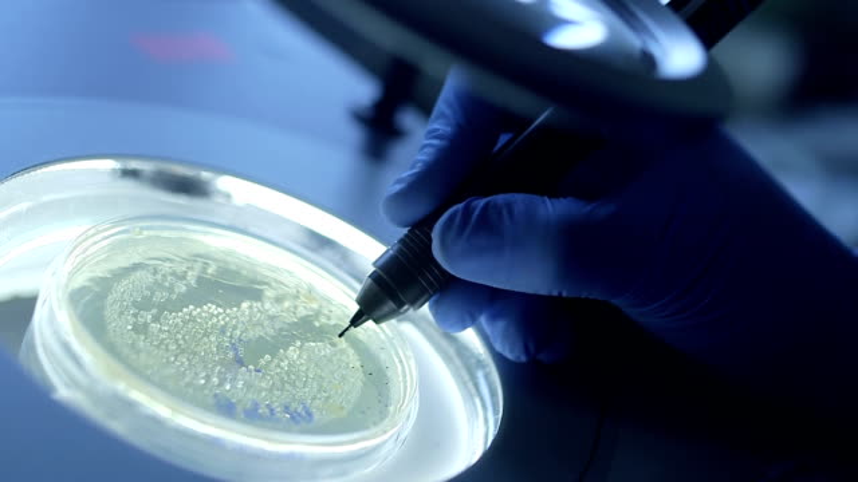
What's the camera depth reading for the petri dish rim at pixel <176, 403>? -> Roughly 10.7 inches
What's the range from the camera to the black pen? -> Roughly 13.1 inches
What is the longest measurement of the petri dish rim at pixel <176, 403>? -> Roughly 3.1 inches
